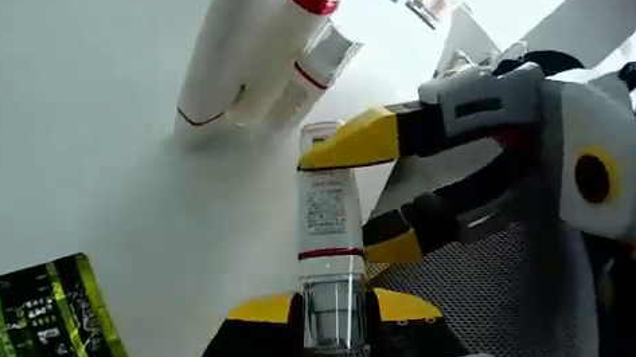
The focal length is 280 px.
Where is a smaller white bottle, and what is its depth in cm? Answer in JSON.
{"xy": [316, 70], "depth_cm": 17.5}
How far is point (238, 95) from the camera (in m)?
0.21
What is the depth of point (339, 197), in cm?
12.6
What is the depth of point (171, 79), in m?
0.21
